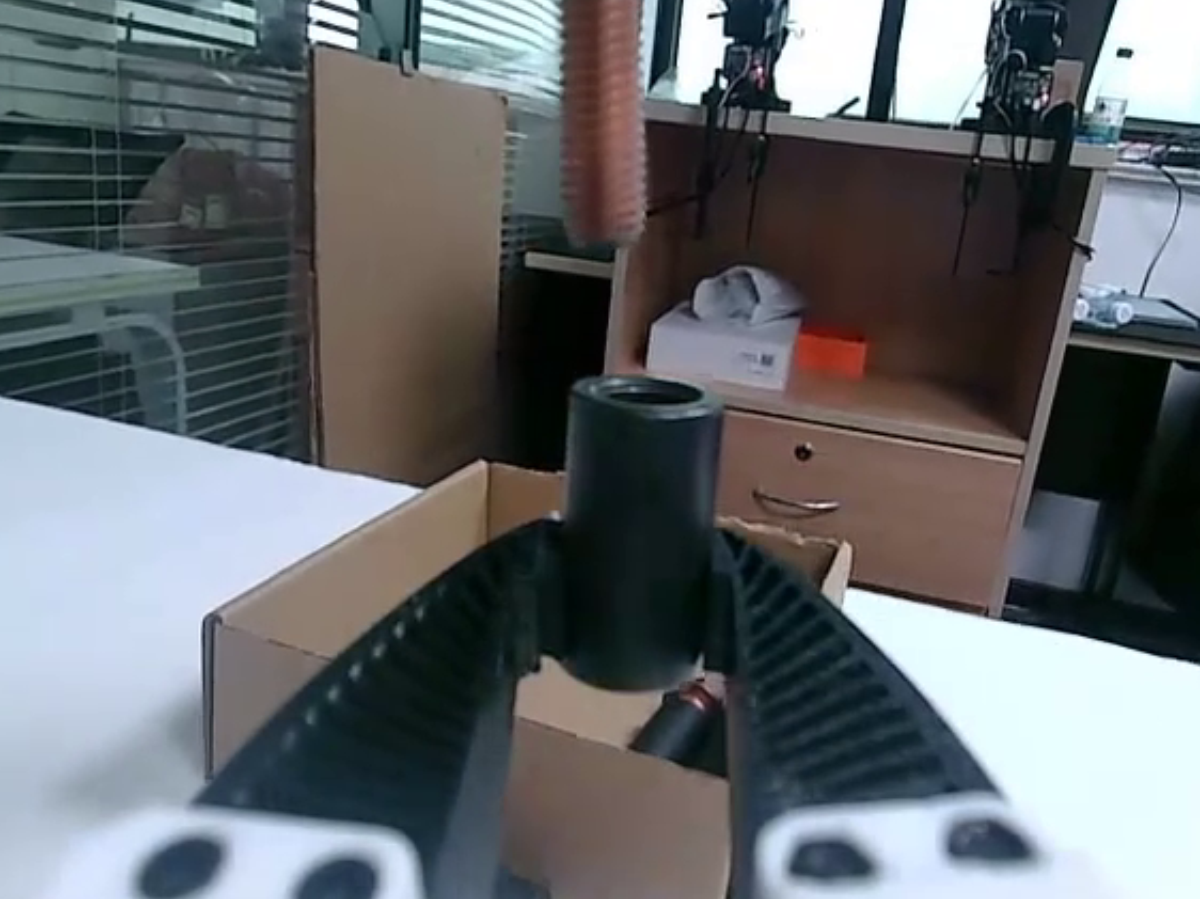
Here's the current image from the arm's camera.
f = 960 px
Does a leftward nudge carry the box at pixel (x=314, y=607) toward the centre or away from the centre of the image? away from the centre
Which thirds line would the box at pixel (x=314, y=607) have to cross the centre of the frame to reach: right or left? right
